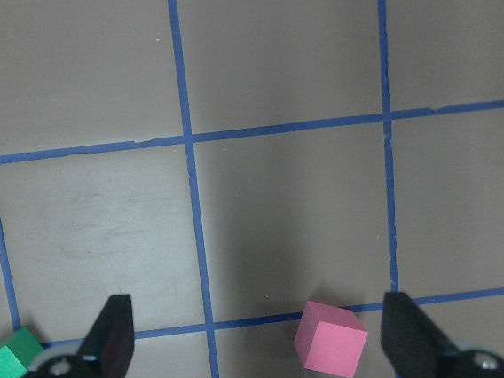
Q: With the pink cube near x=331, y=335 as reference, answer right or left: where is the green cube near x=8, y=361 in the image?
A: left
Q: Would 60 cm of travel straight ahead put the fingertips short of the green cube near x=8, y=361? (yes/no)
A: no
